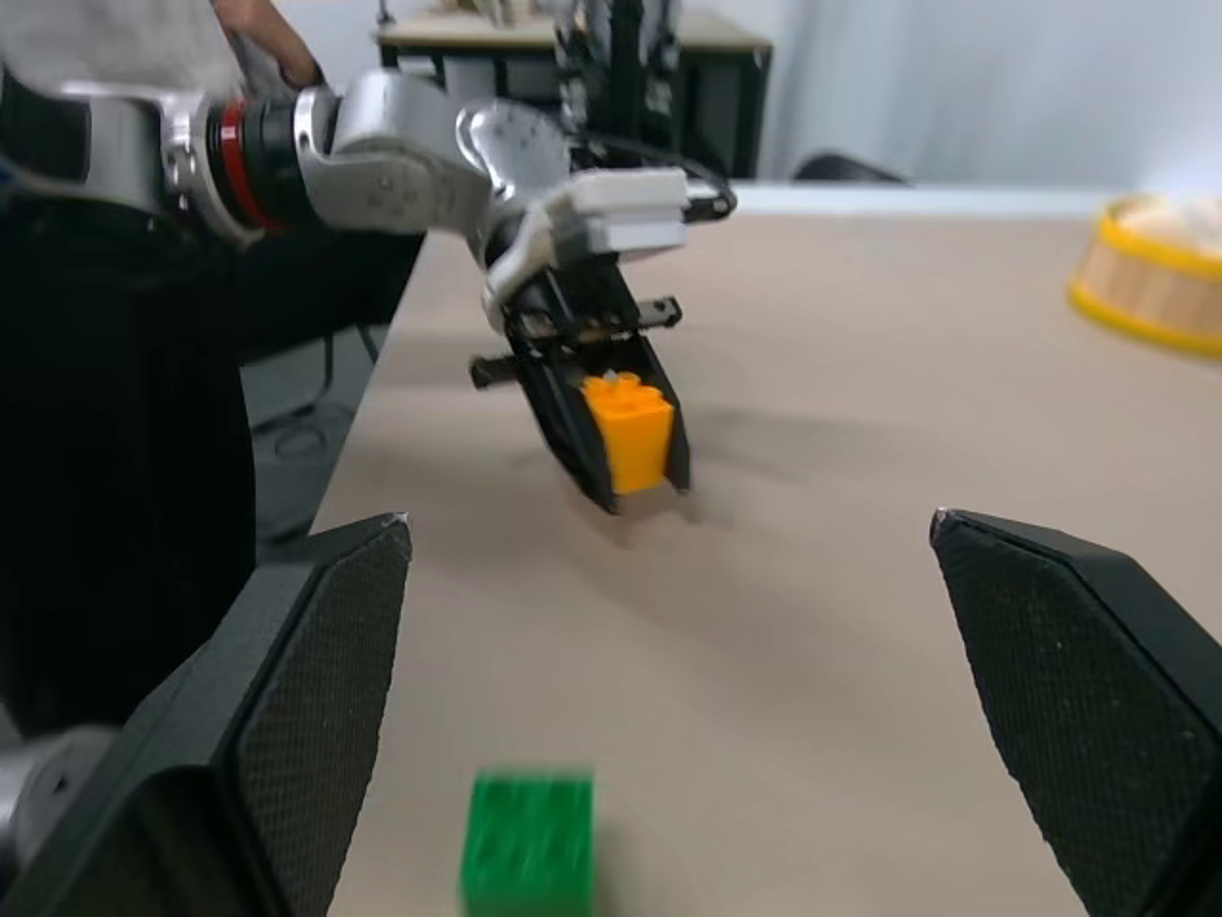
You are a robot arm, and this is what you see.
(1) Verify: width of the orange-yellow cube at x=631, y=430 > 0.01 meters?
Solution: Yes
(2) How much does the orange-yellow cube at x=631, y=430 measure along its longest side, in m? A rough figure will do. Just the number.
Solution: 0.05
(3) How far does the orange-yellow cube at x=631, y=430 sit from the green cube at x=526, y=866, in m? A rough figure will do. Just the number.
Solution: 0.17
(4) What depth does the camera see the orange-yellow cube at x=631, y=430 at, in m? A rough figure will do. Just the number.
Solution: 0.30
